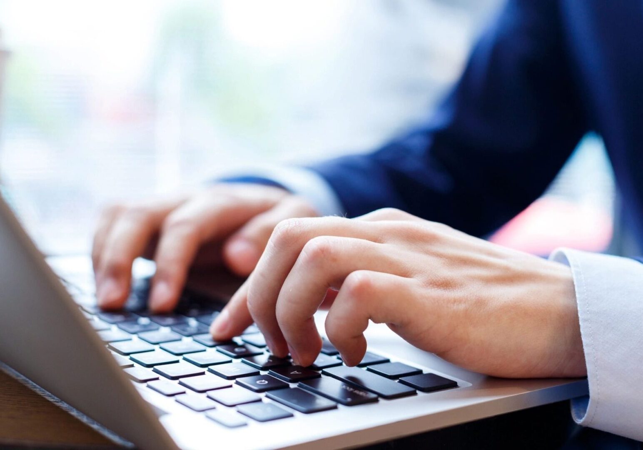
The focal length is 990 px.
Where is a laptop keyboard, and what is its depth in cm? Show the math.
Location: (242, 366)
Edge pixels: (100, 337), (457, 386)
Size in the image = sqrt((457 - 100)^2 + (386 - 337)^2) = 360 px
True size ≈ 16.0 cm
Distance = focal length * true size / size in the image = 990 * 16.0 / 360 = 44.0 cm
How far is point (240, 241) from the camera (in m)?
0.653
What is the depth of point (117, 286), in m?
0.595
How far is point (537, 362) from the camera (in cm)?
44.0
